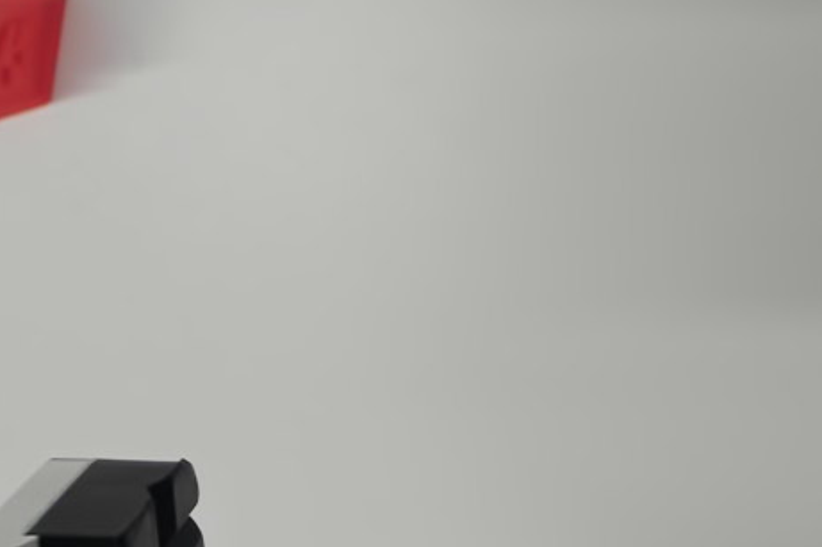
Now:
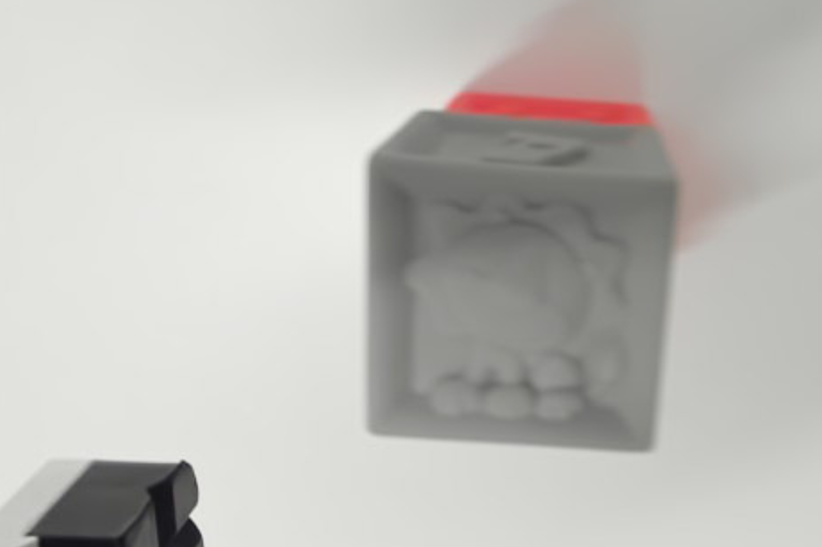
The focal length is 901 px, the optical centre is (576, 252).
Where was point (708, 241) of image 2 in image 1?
[108, 90]
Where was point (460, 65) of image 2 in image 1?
out of view
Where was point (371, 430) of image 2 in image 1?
out of view
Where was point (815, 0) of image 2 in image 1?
out of view
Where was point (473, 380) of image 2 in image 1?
out of view
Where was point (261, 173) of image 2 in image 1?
out of view
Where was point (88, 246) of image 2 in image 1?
out of view
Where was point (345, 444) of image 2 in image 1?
out of view
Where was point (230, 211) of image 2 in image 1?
out of view
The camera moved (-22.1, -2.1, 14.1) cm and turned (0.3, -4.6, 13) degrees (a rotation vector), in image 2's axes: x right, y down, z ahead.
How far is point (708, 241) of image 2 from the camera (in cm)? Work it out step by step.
Same point in image 1: (108, 90)
Lens distortion: small
Without the rotation = (108, 90) rotated by (-0.3, 4.6, -13) degrees = (174, 198)
Shift in x = 174 - 708 = -534 px
Pixels from centre = 174 - 576 = -402 px
Depth = (focal length · move right - pixels from centre · move ahead) / shift = (901 · (-22.1) - (-402) · 14.1) / (-534) = (-19912.1 - (-5668.2)) / (-534) = -14243.9 / (-534) = 26.7 cm
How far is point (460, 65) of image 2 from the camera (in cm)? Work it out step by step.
Same point in image 1: out of view, so can't triangulate
Depth ≈ 25.6 cm
